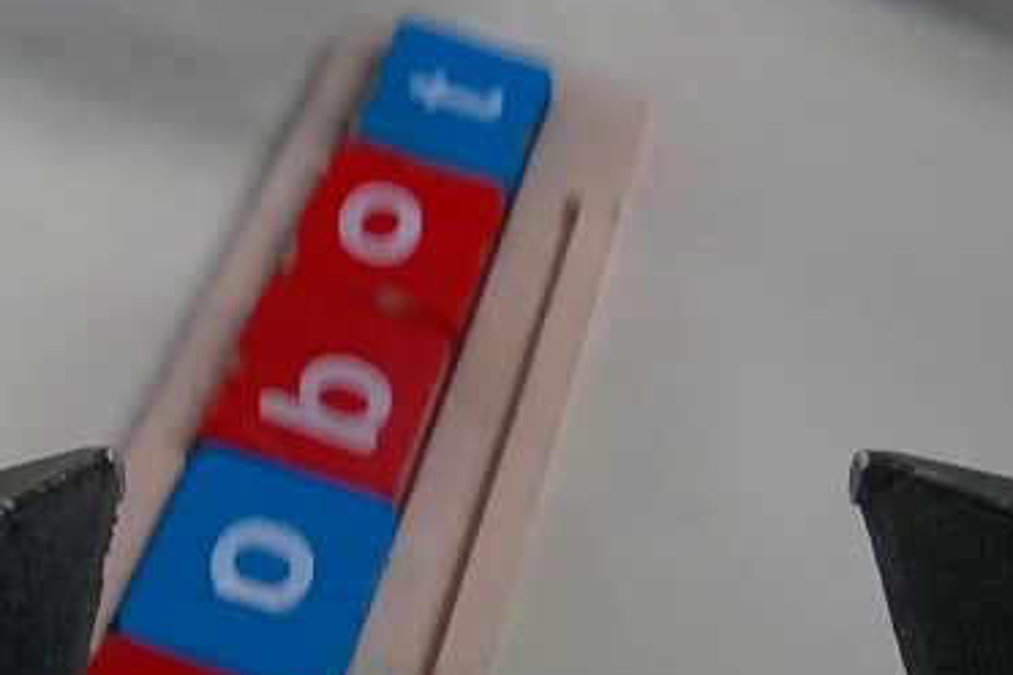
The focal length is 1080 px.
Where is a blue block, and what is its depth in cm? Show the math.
Location: (257, 581)
Edges: (157, 533), (367, 609)
Span in pixels = √((367 - 157)² + (609 - 533)²) = 223 px
Actual span ≈ 3.1 cm
Distance = focal length · actual span / span in pixels = 1080 · 3.1 / 223 = 15.0 cm
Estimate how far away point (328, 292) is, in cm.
17.4
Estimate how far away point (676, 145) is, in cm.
20.5
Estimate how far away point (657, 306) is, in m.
0.19
